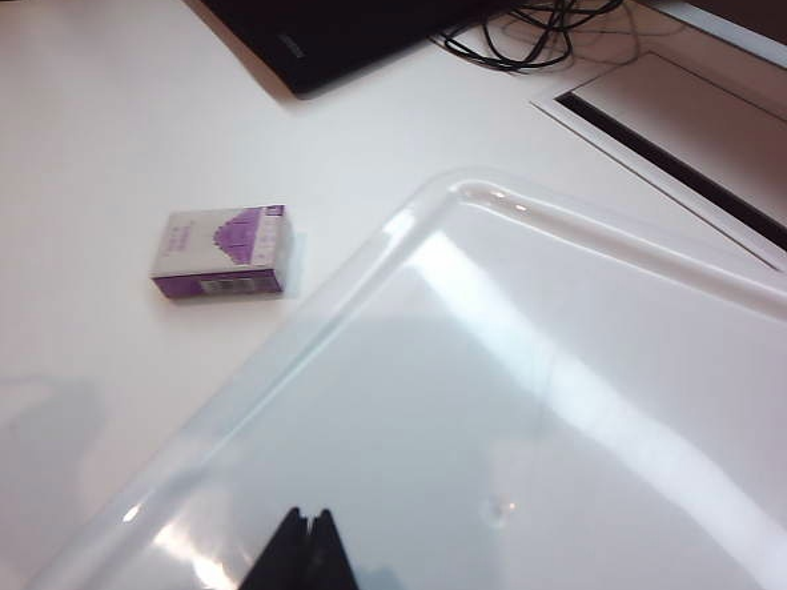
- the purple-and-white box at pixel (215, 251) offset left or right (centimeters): 9 left
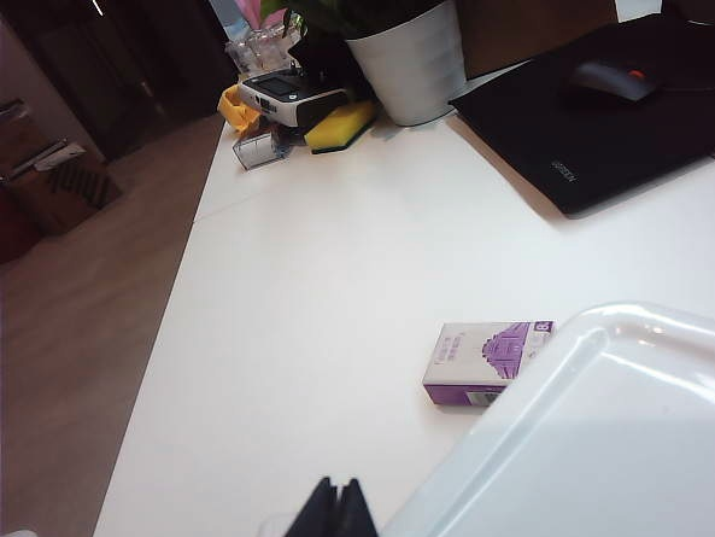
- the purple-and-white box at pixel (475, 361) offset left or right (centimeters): 6 right
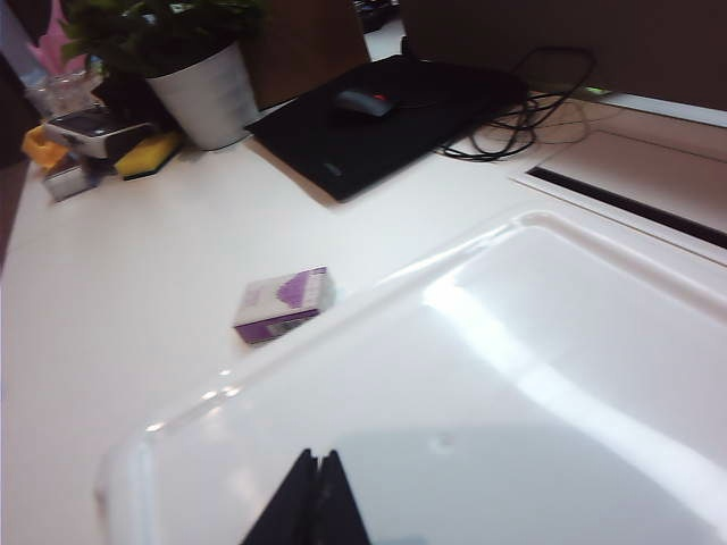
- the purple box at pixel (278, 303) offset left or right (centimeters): 7 left
